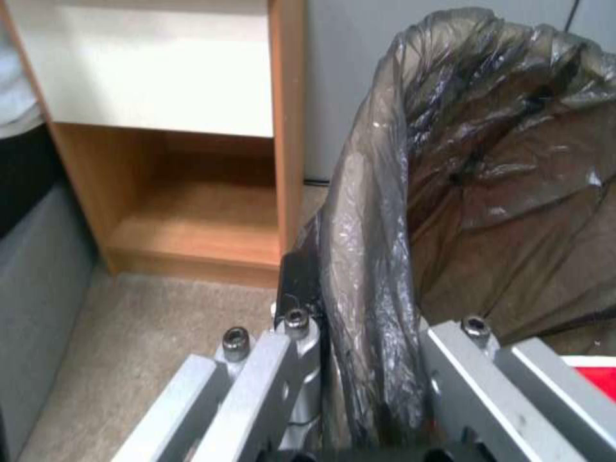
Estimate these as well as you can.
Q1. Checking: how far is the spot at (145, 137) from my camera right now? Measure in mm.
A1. approximately 752 mm

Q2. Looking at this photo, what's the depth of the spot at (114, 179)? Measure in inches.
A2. approximately 26.1 in

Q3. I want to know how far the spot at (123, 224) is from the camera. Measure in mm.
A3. approximately 680 mm

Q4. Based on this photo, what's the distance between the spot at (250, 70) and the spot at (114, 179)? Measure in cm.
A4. approximately 41.4 cm

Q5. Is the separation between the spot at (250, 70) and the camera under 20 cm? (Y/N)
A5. N

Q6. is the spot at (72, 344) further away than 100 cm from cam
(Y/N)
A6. N

